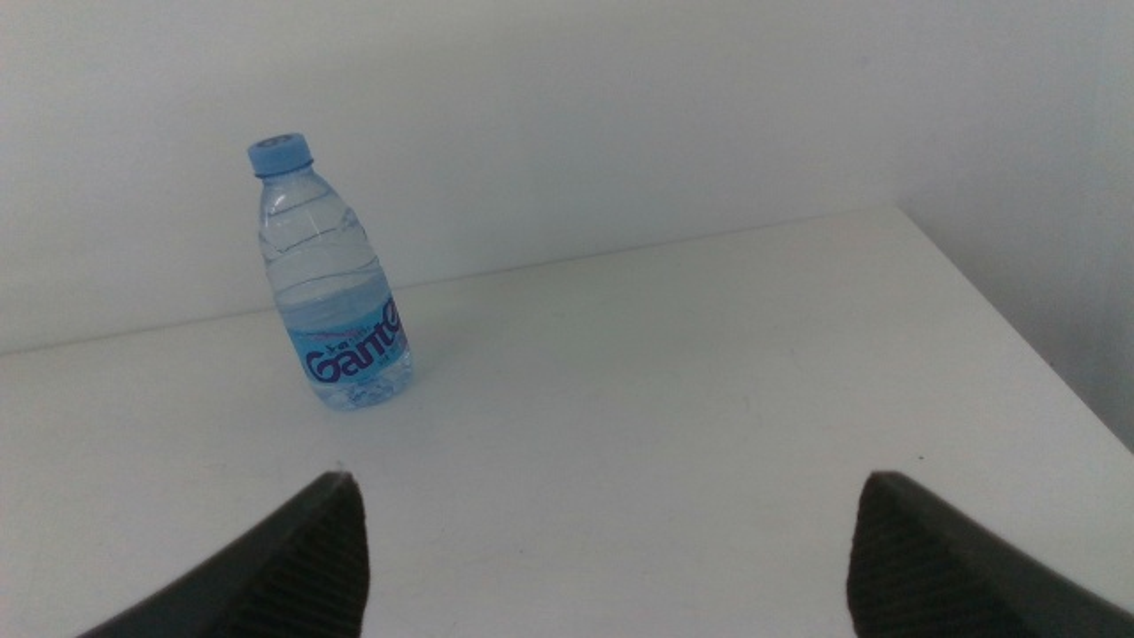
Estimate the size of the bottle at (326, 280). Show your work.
Physical span ≈ 16.7 cm
Endpoints: (270, 139), (375, 402)
Span in the image = √((375 − 270)² + (402 − 139)²) = 283 px
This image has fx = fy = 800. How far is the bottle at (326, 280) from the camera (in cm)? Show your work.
Distance from the camera = focal length × physical span / span in the image = 800 × 16.7 / 283 = 47.2 cm
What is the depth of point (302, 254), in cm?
45.9
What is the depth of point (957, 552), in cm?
9.0
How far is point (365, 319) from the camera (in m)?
0.483
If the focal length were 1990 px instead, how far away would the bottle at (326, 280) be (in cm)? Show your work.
Distance from the camera = focal length × physical span / span in the image = 1990 × 16.7 / 283 = 117.4 cm
